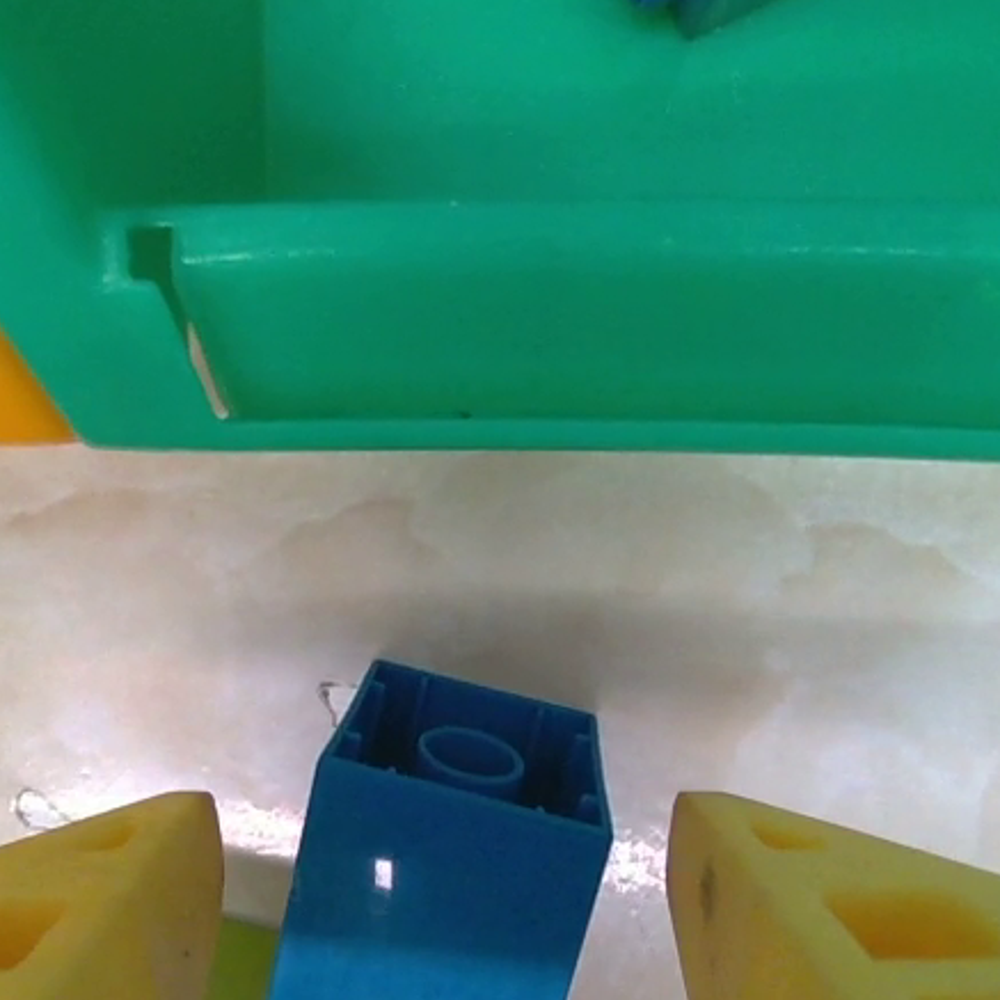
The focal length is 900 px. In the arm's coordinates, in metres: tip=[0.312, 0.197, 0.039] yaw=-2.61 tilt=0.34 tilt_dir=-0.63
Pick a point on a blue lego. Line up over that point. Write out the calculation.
Blue lego: at (440, 900)
Going straight down, the gripper lands at: (446, 835)
Offset right in the image ≈ -0.001 m
Offset up in the image ≈ -0.008 m
Image right, in the arm's axes = (cos(yaw), sin(yaw)) = (cos(-2.61), sin(-2.61)) = (-0.862, -0.507)
Image up, in the arm's axes = (-sin(yaw), cos(yaw)) = (0.507, -0.862)
Move = offset right * image right + offset up * image up = -0.001 * (-0.862, -0.507) + (-0.008) * (0.507, -0.862) = (-0.003, 0.007) m
Goal = tip + move = (0.312, 0.197) + (-0.003, 0.007) = (0.309, 0.204) m
Distance to move = sqrt((-0.003)^2 + 0.007^2) = 0.008 m
Lined up to begin with (within 0.02 m)? 0.008 < 0.02, so yes
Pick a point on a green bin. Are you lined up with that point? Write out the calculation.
Green bin: at (669, 316)
Going straight down, the gripper lands at: (446, 835)
Offset right in the image ≈ 0.019 m
Offset up in the image ≈ 0.052 m
Image right, in the arm's axes = (cos(yaw), sin(yaw)) = (cos(-2.61), sin(-2.61)) = (-0.862, -0.507)
Image up, in the arm's axes = (-sin(yaw), cos(yaw)) = (0.507, -0.862)
Move = offset right * image right + offset up * image up = 0.019 * (-0.862, -0.507) + 0.052 * (0.507, -0.862) = (0.010, -0.054) m
Goal = tip + move = (0.312, 0.197) + (0.010, -0.054) = (0.322, 0.143) m
Distance to move = sqrt(0.010^2 + (-0.054)^2) = 0.055 m
Lined up (within 0.02 m)? 0.055 >= 0.02, so no
